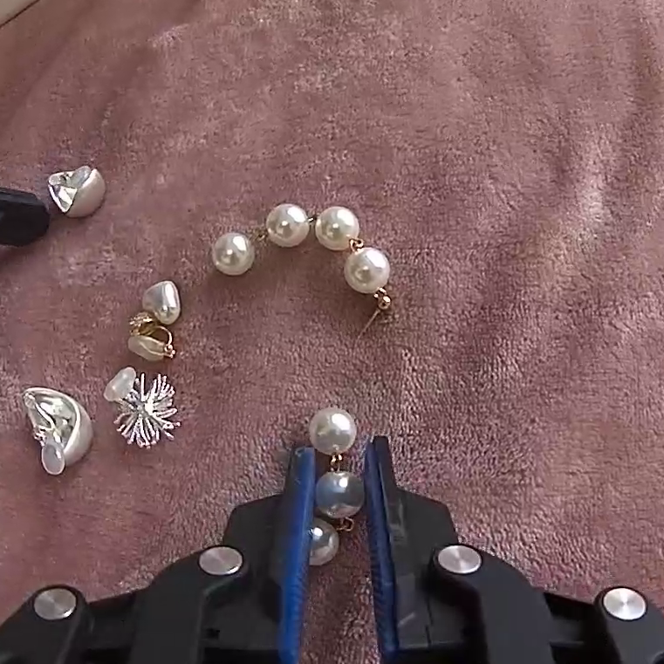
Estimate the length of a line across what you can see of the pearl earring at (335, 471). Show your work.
Actual size ≈ 3.4 cm
Edges: (335, 407), (336, 551)
Apparent size = √((336 - 335)² + (551 - 407)²) = 144 px
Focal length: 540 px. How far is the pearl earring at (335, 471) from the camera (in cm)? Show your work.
Distance from the camera = focal length × actual size / apparent size = 540 × 3.4 / 144 = 12.8 cm
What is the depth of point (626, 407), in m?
0.118
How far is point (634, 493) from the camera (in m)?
0.108
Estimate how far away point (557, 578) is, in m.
0.104
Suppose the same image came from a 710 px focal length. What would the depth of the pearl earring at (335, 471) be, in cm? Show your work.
Distance from the camera = focal length × actual size / apparent size = 710 × 3.4 / 144 = 16.8 cm
